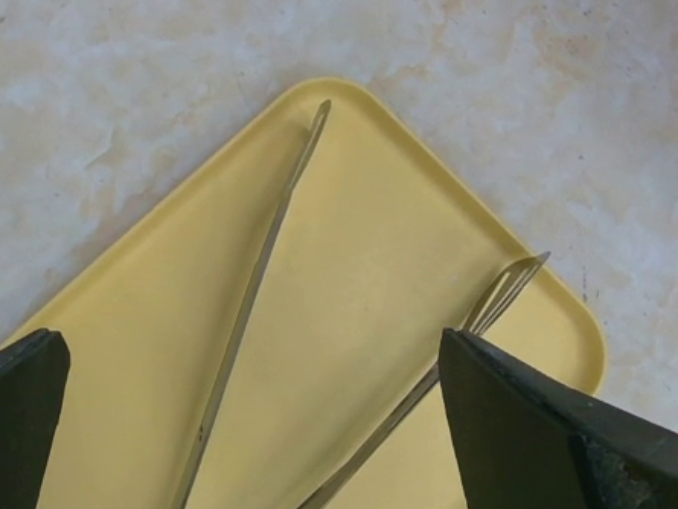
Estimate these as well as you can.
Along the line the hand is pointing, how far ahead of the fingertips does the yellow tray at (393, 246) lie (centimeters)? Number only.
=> 14.6
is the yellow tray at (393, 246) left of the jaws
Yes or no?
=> No.
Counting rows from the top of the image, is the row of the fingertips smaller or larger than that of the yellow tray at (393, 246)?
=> Larger.
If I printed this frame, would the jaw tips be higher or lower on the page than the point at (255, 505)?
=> Higher.
